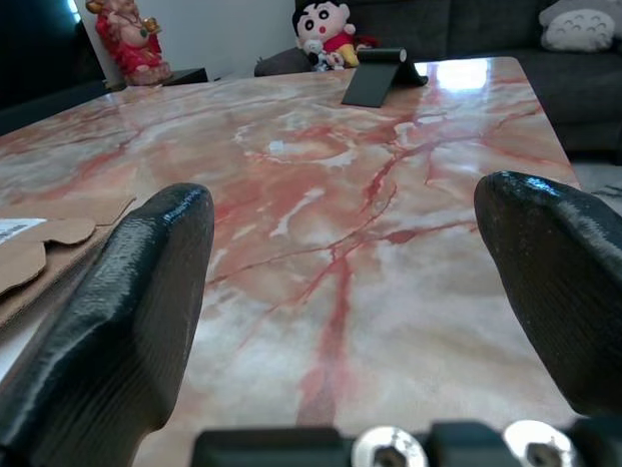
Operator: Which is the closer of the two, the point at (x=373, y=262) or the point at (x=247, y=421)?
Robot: point at (x=247, y=421)
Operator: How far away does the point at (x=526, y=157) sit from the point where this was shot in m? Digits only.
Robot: 0.345
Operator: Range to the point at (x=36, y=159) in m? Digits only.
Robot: 0.567
